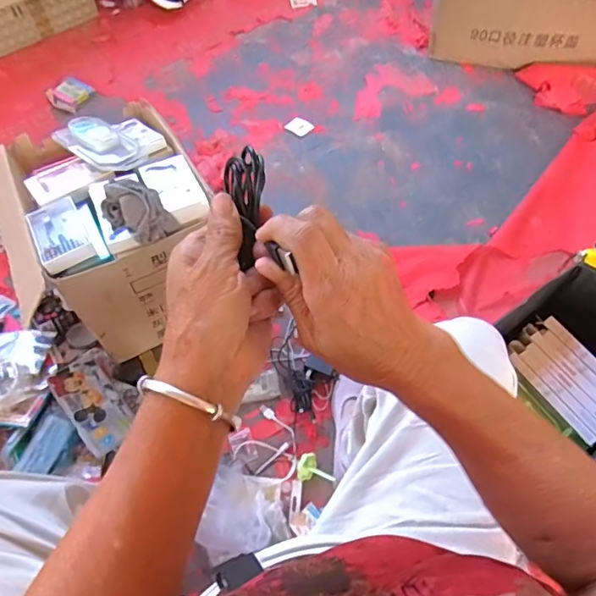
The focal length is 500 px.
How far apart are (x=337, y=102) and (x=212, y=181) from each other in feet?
1.389

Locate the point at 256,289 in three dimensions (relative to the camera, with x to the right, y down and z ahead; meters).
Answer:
(-0.025, -0.005, 0.292)

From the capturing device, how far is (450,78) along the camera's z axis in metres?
1.398

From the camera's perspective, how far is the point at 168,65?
1468mm

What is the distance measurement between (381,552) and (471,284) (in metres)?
0.807

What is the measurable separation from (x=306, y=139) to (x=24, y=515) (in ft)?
3.532

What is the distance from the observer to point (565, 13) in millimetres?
1223

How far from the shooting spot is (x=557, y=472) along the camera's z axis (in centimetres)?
29.0

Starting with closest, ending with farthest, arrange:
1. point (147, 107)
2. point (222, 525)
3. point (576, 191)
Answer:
point (222, 525) < point (147, 107) < point (576, 191)

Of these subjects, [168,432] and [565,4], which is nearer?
[168,432]

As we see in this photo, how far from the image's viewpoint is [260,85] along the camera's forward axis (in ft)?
4.573

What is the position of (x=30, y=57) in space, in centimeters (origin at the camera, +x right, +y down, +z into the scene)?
(-81.5, -73.0, 151.2)

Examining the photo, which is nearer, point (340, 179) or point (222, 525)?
point (222, 525)

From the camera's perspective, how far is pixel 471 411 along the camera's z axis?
292mm

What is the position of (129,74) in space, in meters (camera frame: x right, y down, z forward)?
(-0.494, -0.658, 1.460)

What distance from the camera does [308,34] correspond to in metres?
1.517

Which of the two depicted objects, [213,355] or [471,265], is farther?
[471,265]

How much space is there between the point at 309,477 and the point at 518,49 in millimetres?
1222

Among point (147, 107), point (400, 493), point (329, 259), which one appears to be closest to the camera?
point (329, 259)

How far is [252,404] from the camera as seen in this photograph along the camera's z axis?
943mm

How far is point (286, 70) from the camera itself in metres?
1.417

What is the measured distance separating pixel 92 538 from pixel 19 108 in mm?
1473

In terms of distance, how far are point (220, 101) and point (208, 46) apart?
276 millimetres
